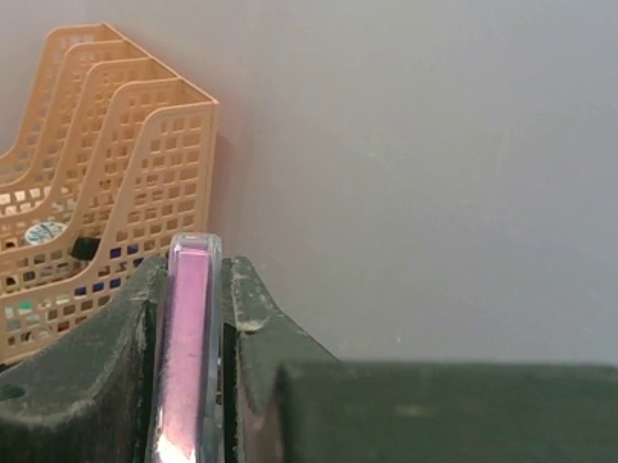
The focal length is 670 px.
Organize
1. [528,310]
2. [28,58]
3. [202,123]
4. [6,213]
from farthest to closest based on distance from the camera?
[28,58]
[6,213]
[202,123]
[528,310]

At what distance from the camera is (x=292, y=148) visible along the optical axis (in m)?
0.688

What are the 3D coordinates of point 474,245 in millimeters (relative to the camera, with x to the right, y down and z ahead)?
(132, 10, 557)

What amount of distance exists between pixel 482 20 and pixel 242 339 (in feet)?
1.543

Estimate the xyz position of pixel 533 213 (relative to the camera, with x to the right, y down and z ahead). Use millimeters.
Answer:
(164, -15, 515)

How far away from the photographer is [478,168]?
540 millimetres

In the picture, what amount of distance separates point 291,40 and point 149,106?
0.189 metres

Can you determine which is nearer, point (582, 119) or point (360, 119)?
point (582, 119)

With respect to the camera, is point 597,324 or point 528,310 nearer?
point 597,324

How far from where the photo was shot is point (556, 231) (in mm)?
505

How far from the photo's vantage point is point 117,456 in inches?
2.83

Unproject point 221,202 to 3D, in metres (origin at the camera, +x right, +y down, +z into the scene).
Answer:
(-0.109, -0.036, 0.802)

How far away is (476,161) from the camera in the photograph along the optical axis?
0.540 meters

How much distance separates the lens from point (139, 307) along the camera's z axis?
10.5cm

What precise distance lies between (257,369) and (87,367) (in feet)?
0.069

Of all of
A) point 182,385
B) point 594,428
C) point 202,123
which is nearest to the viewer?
point 594,428

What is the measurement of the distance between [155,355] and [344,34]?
541 mm

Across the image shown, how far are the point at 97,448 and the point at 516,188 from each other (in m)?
0.495

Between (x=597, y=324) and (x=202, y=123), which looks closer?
(x=597, y=324)

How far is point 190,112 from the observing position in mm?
681

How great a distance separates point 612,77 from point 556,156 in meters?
0.066

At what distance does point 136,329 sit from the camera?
9.7 centimetres

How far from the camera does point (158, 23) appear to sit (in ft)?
2.683
